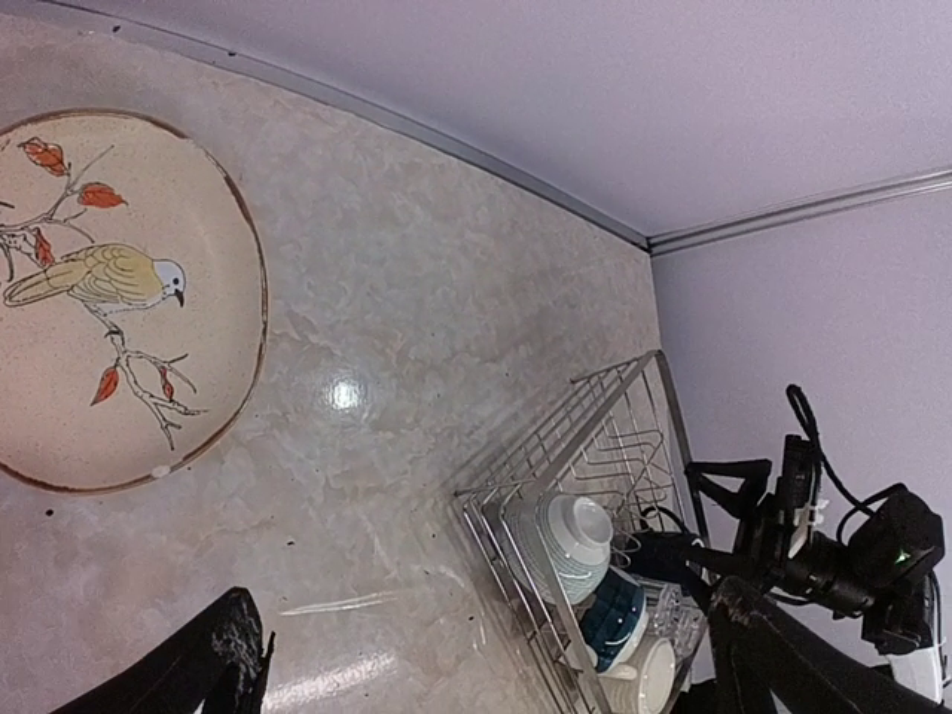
Q: If a spotlight crossed the photo starting at the left edge, would it light the bird after or before lighting the centre?
A: before
Q: If the gripper closed right now aiming at the bird, on which side of the gripper, from the camera's view, would the bird be left behind, right or left?
A: left
Q: In normalised coordinates running from -1 at the left edge to +1 at the right edge, is the top plate at (194, 372)'s horizontal coordinate positive or negative?
A: negative
